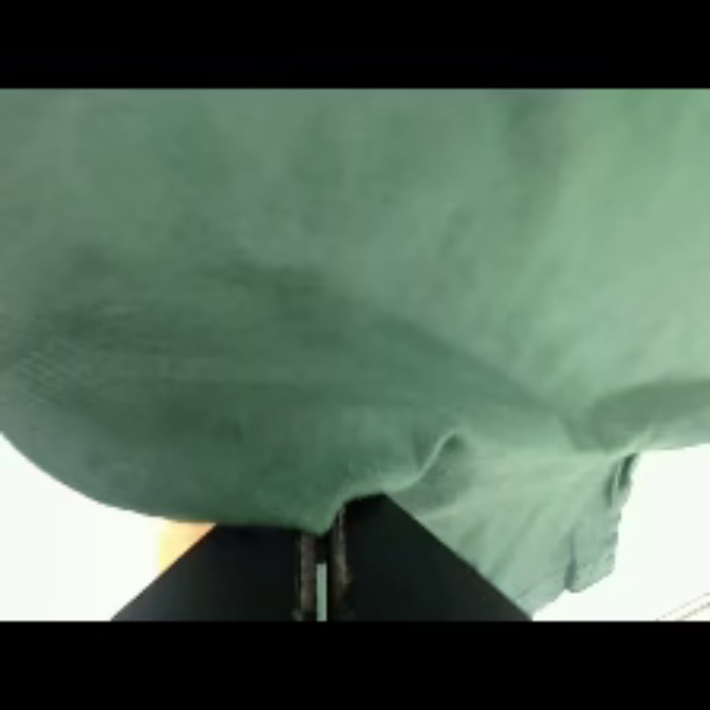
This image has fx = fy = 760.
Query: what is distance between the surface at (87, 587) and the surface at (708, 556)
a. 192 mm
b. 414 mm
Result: b. 414 mm
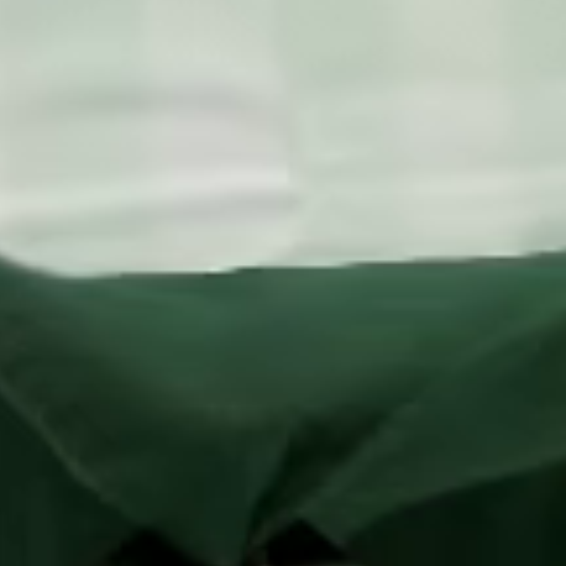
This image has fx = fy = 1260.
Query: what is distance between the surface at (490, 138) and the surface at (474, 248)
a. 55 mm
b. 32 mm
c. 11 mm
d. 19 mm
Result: b. 32 mm
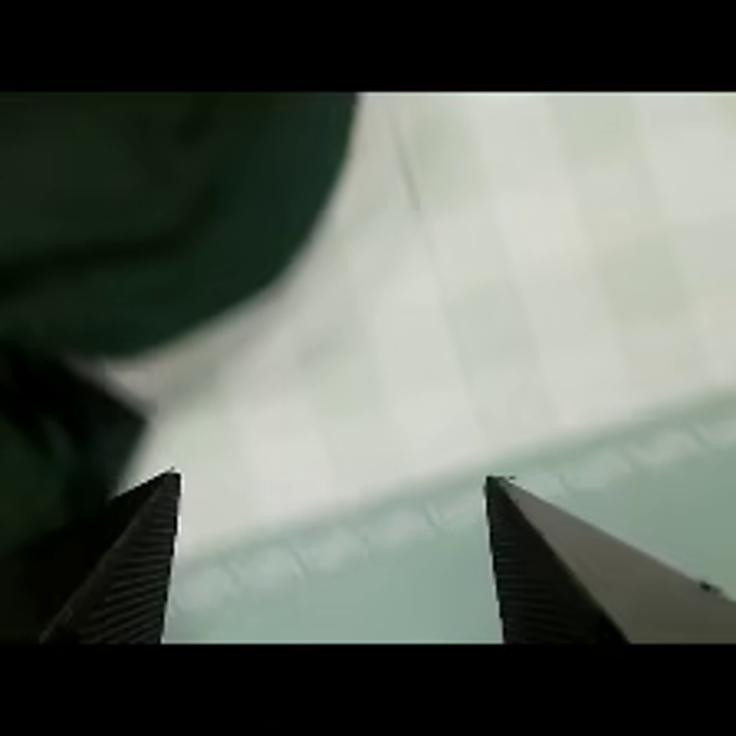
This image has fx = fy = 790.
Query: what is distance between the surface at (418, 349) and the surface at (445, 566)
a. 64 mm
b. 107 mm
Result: b. 107 mm
